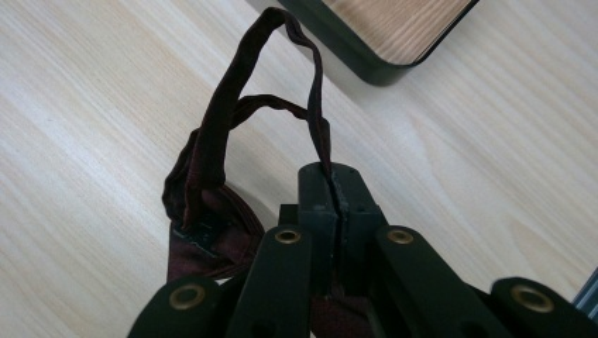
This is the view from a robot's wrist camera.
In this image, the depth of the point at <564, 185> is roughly 19.0 cm.
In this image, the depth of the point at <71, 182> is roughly 16.7 cm.
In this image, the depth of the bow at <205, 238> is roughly 16.6 cm.
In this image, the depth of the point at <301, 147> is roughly 17.9 cm.
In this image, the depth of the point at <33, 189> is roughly 16.5 cm.
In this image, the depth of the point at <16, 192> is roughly 16.5 cm.
